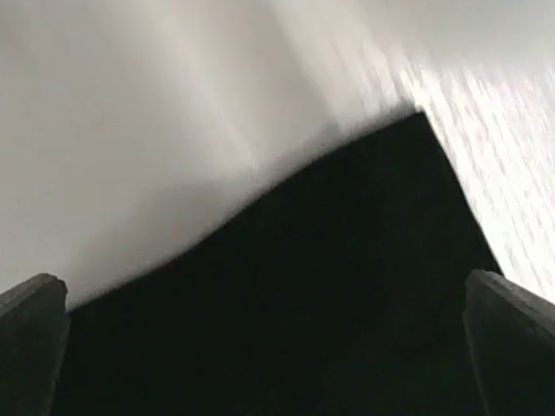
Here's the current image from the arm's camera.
The distance from the camera to the spot at pixel (129, 334) is 20.5 centimetres.
The depth of the black shirt at (382, 192) is 19.9 centimetres.
The camera is separated from the spot at pixel (535, 208) by 20.2 centimetres.
The z-distance from the camera to the spot at pixel (282, 118) is 19.3 centimetres.
By my estimate, the spot at pixel (398, 180) is 19.8 centimetres from the camera.
